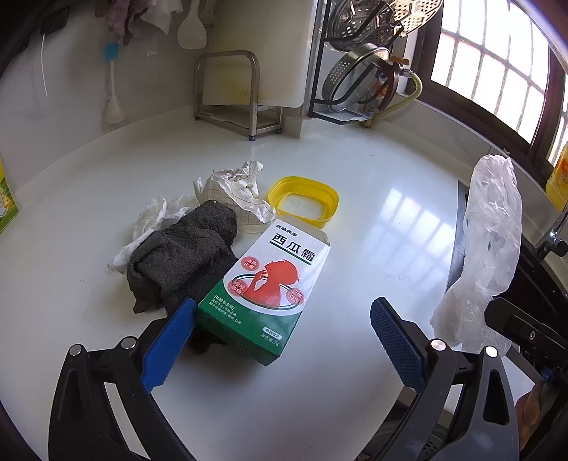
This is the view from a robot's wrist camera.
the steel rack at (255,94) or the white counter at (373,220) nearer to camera the white counter
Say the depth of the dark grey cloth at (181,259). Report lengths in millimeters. around 128 millimeters
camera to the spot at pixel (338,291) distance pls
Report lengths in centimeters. around 17.1 centimeters
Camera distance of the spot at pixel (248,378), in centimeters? around 11.7 centimeters
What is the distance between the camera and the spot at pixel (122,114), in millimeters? around 305 millimeters
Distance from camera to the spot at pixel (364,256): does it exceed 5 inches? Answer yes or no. yes
